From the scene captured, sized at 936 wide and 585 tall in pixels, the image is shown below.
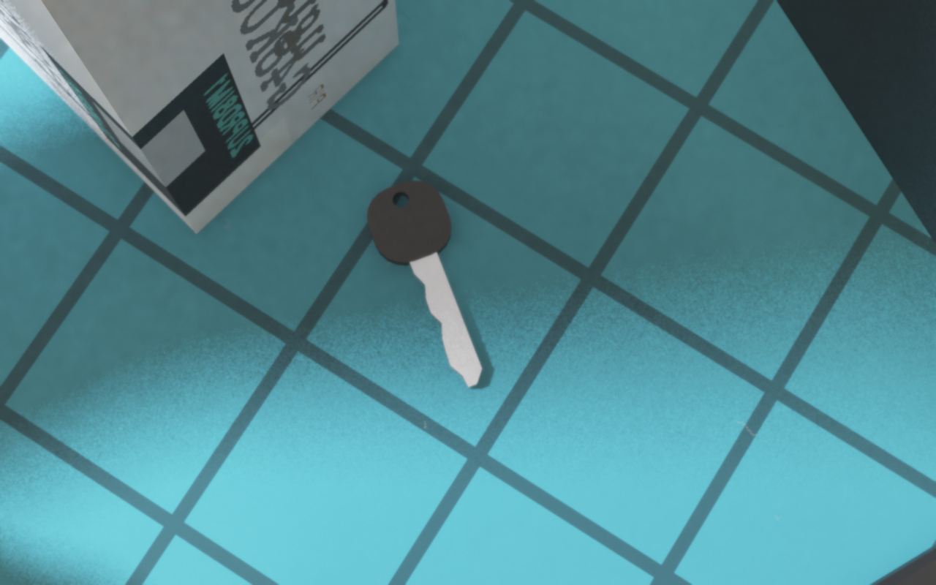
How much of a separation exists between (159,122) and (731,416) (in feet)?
0.507

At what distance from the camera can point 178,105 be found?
1.005ft

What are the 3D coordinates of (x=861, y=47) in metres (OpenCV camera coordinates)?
(0.070, -0.043, 0.272)

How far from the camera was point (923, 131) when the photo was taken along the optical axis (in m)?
0.267

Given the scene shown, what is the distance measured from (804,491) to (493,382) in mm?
79

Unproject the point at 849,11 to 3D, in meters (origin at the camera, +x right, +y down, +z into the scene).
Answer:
(0.067, -0.049, 0.269)

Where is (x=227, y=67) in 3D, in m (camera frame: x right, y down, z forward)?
(-0.049, -0.046, 0.311)

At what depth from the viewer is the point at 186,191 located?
1.142 ft

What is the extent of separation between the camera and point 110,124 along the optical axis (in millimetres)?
320

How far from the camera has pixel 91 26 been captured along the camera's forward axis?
0.252 m

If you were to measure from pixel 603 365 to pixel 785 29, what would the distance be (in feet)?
0.325

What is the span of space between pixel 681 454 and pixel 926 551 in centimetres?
6.1

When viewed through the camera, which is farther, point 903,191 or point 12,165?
point 12,165

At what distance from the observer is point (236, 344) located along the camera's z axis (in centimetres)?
37.3

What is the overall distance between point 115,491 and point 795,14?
7.54 inches

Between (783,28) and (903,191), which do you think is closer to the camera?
(903,191)

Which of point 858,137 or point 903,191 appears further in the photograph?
point 858,137

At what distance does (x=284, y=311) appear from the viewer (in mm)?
375

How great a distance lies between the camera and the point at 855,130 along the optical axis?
0.386 m

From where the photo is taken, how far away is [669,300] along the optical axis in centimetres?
37.6

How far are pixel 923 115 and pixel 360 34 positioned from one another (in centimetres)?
14.4
